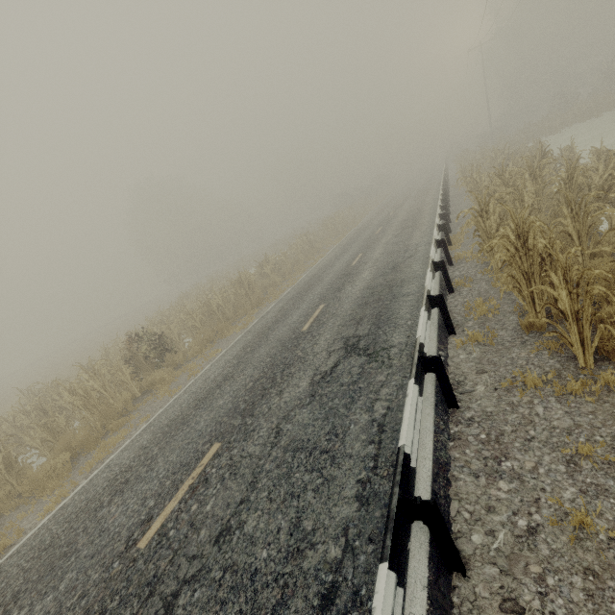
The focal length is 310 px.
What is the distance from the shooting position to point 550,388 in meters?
3.94

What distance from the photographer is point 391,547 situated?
225cm

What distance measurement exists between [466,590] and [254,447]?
3333 mm

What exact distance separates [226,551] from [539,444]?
12.2ft

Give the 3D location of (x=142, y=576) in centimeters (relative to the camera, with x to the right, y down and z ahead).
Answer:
(-199, 325, 372)

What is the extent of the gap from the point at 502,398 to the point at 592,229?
5774mm

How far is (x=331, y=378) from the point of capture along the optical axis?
5.98 m

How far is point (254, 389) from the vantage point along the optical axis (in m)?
6.90

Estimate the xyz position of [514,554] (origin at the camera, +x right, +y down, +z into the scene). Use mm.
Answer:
(1759, 2101, 2611)

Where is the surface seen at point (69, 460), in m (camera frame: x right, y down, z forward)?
(-6.24, 4.02, 8.06)

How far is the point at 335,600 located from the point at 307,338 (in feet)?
19.1

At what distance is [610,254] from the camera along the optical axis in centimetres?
596

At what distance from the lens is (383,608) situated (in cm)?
196

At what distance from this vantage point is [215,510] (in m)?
4.16

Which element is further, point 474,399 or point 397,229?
point 397,229

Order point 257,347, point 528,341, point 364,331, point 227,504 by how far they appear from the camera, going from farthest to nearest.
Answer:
point 257,347
point 364,331
point 528,341
point 227,504

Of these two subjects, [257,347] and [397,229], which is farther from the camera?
[397,229]

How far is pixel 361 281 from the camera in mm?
10938

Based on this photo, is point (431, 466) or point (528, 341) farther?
point (528, 341)

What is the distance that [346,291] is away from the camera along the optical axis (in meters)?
10.6

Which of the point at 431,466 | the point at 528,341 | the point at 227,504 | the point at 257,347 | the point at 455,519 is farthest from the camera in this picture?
the point at 257,347
